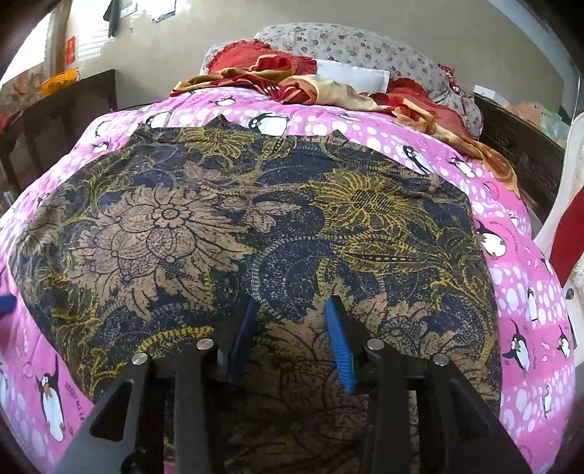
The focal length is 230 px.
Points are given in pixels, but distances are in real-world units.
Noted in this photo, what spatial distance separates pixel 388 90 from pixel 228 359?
968 mm

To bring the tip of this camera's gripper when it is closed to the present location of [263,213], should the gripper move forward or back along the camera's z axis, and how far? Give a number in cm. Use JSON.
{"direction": "forward", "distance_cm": 3.1}

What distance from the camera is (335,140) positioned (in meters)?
0.218

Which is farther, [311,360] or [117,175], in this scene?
[117,175]

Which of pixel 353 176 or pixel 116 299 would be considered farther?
pixel 353 176

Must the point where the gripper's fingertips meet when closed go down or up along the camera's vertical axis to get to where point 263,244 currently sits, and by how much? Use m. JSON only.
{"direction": "up", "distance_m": 0.037}

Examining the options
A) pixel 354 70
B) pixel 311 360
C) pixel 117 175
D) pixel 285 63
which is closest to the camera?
pixel 311 360

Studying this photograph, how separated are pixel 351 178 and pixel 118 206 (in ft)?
0.696

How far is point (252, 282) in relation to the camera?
0.124 m

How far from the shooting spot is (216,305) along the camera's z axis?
0.362 ft

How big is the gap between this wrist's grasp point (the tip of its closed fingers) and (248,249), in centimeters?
4.5

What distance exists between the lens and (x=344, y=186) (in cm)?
18.3

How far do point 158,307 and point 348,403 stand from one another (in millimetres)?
107

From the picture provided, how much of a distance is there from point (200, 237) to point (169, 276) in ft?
0.115

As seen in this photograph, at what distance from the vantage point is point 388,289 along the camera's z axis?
124 millimetres

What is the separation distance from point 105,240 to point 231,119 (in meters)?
0.212

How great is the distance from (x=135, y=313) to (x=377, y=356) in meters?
0.120

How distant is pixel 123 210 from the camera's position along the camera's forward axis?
0.152 m

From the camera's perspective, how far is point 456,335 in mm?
102

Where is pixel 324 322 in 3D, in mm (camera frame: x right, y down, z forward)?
(16, 40, 112)

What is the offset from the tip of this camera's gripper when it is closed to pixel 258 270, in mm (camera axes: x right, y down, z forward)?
(-21, -22, 0)

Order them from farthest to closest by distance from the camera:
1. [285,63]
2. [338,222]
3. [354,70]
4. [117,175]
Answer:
[354,70], [285,63], [117,175], [338,222]

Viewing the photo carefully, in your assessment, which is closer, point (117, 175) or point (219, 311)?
point (219, 311)

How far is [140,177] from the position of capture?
0.186 meters

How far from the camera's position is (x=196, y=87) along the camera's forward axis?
33.4cm

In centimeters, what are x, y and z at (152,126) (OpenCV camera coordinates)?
(-21.9, -18.6, 26.5)

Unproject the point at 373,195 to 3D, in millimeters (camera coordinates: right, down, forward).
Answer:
(68, -42, 180)
